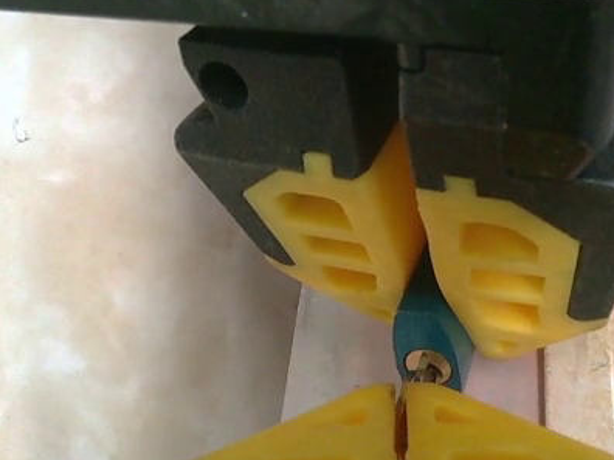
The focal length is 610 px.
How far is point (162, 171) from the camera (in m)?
0.212
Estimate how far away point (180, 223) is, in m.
0.210
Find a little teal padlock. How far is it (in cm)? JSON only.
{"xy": [422, 341], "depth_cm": 10.0}
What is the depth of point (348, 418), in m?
0.080
